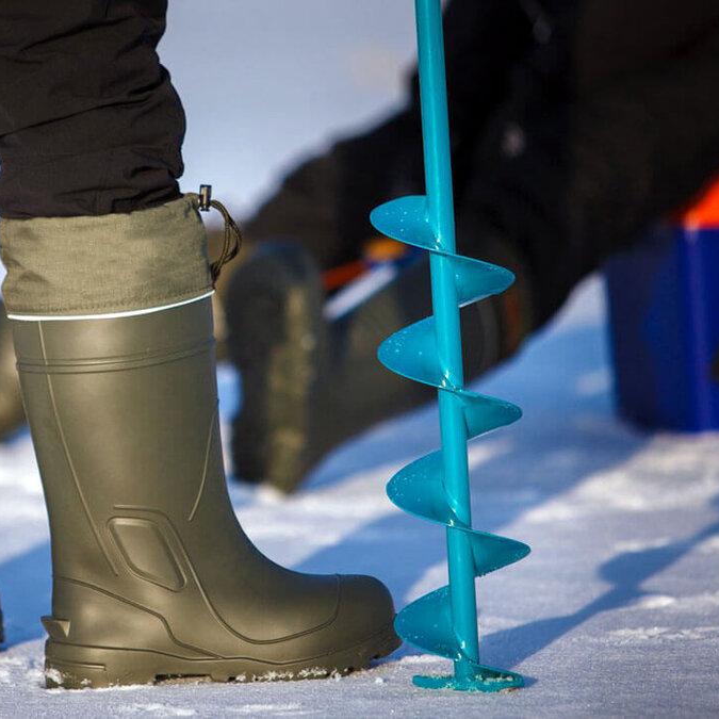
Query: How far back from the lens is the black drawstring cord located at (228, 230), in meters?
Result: 1.773 meters
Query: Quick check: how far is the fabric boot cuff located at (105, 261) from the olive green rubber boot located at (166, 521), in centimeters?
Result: 21.8 centimeters
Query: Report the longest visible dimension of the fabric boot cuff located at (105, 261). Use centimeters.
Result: 15.8 centimeters
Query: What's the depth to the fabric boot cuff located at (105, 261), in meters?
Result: 1.642 meters
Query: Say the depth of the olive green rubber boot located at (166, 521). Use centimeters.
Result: 168.1 centimeters
